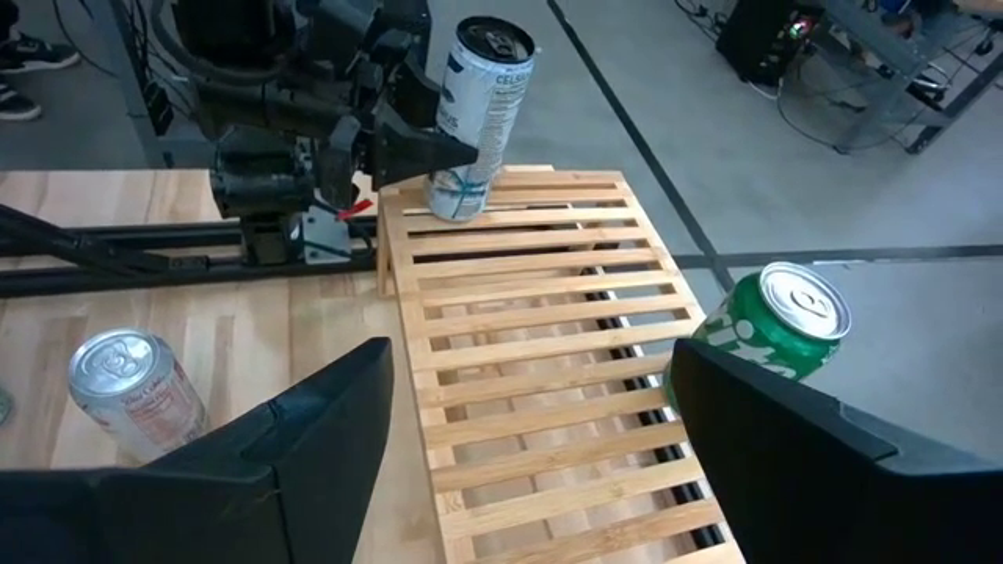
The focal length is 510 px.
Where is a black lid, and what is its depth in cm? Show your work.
Pixel: (492, 36)
Edge pixels: (457, 27), (533, 52)
Size in pixels = √((533 − 457)² + (52 − 27)²) = 80 px
Physical size ≈ 5.3 cm
Distance = focal length × physical size ÷ size in pixels = 510 × 5.3 ÷ 80 = 33.8 cm
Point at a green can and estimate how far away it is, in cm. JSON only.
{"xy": [778, 323], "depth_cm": 27.9}
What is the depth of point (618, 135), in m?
2.532
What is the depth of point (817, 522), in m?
0.066
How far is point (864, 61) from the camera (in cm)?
305.9
